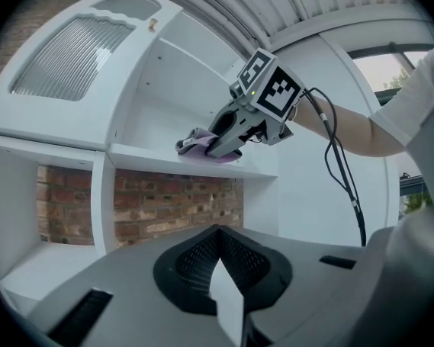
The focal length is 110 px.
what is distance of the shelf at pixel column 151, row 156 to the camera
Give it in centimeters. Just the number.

18.5

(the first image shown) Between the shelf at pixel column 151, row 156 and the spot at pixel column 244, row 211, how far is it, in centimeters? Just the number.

71.8

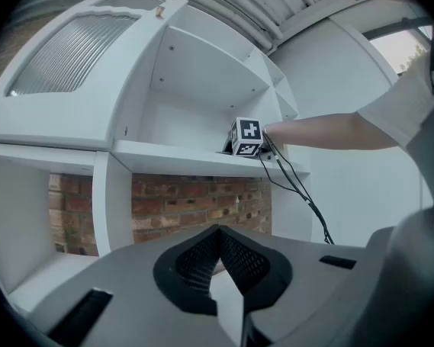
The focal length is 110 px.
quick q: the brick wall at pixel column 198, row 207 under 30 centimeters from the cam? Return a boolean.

False

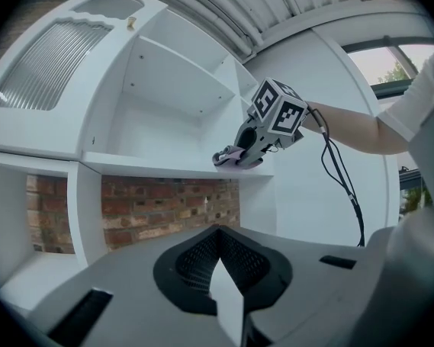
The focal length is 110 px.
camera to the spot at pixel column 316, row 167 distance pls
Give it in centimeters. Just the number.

65.6

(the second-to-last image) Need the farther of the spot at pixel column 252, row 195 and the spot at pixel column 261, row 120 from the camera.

spot at pixel column 252, row 195

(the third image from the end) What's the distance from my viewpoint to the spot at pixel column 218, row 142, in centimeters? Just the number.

20.0

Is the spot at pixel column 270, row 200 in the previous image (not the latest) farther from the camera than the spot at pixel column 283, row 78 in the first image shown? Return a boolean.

True

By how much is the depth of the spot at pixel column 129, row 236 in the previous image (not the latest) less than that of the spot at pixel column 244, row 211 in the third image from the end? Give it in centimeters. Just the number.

55.9

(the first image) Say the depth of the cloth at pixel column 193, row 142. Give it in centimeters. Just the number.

19.3

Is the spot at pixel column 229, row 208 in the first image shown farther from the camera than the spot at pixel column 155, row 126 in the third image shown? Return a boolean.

True

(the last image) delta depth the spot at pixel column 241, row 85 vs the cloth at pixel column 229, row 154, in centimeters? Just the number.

39.6

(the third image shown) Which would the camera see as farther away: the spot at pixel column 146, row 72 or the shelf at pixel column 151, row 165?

spot at pixel column 146, row 72

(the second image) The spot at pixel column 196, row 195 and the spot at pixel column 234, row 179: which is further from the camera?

spot at pixel column 234, row 179

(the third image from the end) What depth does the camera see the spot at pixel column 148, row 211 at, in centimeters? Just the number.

44.0

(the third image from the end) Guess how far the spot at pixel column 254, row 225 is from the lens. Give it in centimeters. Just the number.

70.7

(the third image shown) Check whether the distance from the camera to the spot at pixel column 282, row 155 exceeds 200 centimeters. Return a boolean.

False

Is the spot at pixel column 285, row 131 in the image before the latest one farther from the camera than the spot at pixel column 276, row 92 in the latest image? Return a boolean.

True

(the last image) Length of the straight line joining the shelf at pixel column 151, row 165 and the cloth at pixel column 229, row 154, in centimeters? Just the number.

16.3

